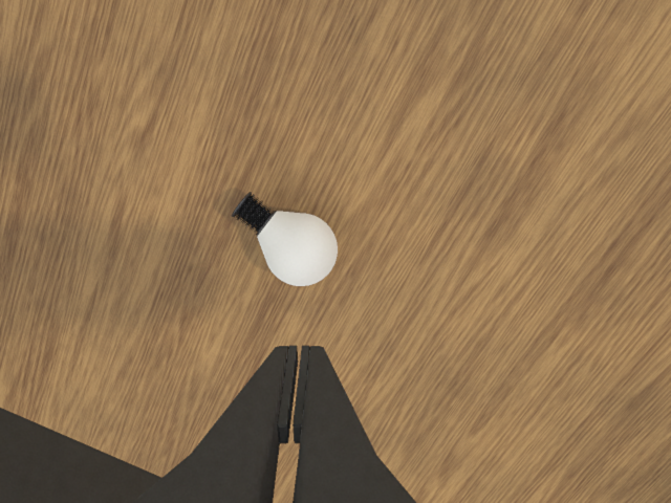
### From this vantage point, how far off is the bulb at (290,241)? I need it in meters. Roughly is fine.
0.22 meters

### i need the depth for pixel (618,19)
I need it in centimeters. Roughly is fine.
21 centimeters

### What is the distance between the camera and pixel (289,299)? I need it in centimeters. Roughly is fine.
27 centimeters

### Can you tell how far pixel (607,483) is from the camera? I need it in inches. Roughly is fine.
12 inches

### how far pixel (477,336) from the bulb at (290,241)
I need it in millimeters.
128 millimeters

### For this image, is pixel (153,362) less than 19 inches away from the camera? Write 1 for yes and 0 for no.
1

